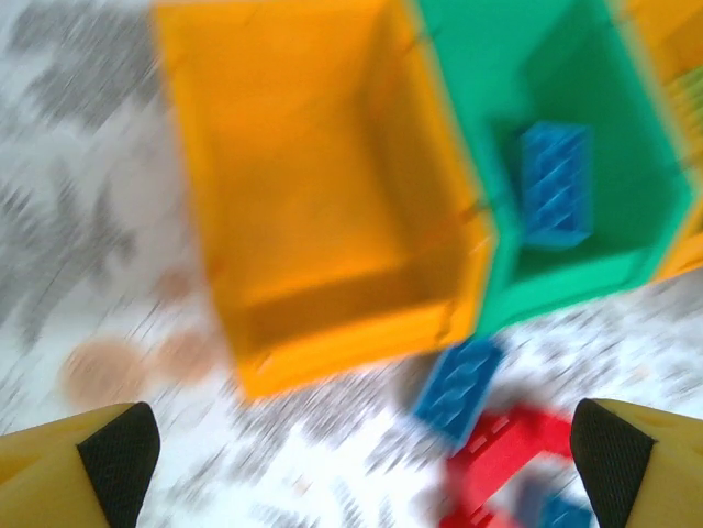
<question>Comparing the orange container at [345, 222] with the blue lego at [450, 404], which one lies farther from the fingertips of the gripper?</question>
<answer>the orange container</answer>
<question>Imagine someone sliding the green container at [523, 63] over to the orange container at [345, 222]. Right or left, in the image?</question>
<answer>left</answer>
<question>Which way does the green container at [523, 63] have to go in the picture to reach the blue lego at [450, 404]? Up or down?</question>
<answer>down</answer>
